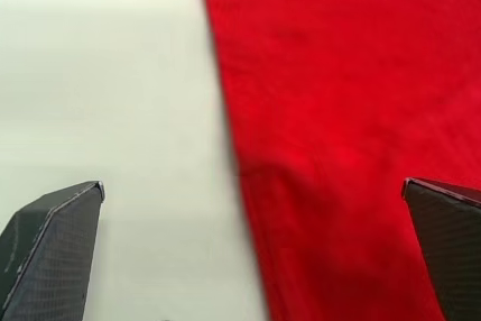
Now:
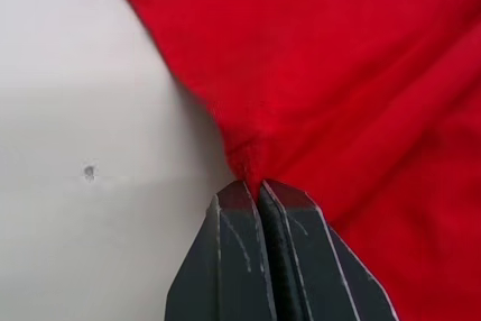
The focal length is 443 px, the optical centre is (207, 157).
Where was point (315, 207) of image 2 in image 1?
on the gripper
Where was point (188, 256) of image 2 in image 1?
on the gripper
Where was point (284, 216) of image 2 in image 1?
on the gripper
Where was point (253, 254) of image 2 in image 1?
on the gripper
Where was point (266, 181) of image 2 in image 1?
on the gripper
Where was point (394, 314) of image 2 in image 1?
on the gripper
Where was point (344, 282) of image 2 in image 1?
on the gripper
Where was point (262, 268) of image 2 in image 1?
on the gripper
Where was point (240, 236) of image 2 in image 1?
on the gripper
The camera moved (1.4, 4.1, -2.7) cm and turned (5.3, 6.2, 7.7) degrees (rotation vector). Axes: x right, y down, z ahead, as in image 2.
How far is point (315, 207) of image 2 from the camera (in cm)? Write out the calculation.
Same point in image 1: it moves with the camera, so can't triangulate
Depth by eye ≈ 7.6 cm
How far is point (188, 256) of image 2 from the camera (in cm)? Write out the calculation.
Same point in image 1: it moves with the camera, so can't triangulate
Depth by eye ≈ 6.8 cm
